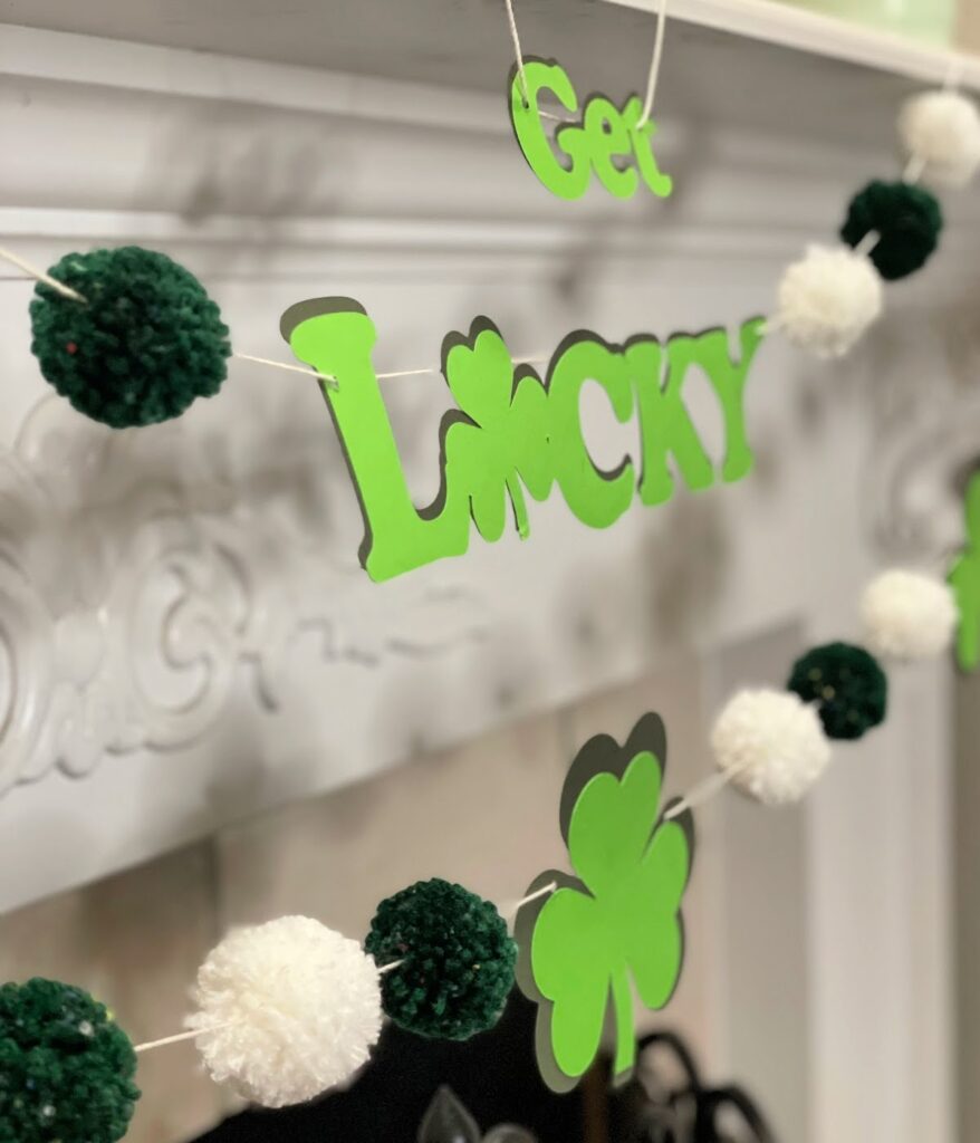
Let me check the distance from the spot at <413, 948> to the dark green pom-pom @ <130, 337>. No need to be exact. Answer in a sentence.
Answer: The segment joining the spot at <413, 948> and the dark green pom-pom @ <130, 337> has a length of 233 millimeters.
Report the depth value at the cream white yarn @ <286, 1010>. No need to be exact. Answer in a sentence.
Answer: The cream white yarn @ <286, 1010> is at a depth of 651 millimeters.
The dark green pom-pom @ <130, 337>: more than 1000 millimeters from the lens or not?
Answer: No
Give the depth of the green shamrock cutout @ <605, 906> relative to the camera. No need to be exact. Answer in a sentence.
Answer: The range from the camera to the green shamrock cutout @ <605, 906> is 758 millimeters.
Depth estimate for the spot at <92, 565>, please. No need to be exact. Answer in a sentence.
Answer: The depth at the spot at <92, 565> is 776 millimeters.
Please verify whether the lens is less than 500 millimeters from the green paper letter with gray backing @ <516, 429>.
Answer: No
